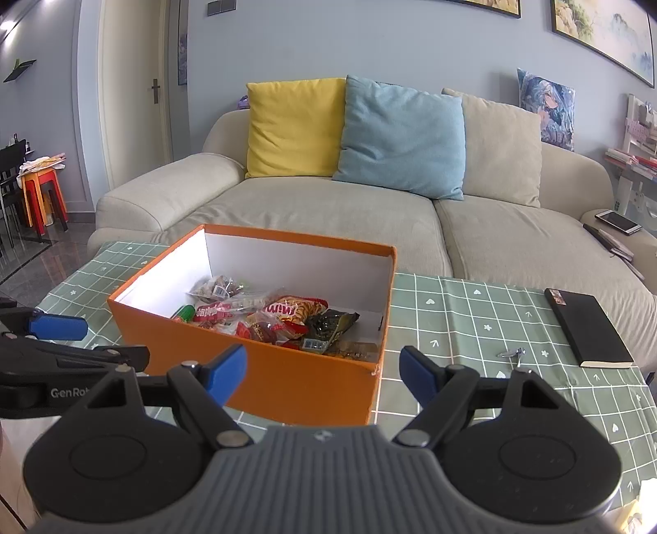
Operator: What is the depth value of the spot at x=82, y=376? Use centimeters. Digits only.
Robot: 9.2
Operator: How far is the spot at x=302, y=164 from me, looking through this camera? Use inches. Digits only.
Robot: 41.4
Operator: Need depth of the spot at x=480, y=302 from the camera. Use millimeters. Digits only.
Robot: 472
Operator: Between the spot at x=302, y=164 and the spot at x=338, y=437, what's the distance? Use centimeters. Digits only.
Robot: 108.9
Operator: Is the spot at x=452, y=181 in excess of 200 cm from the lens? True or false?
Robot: false
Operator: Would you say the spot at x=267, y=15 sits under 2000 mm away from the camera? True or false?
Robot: true
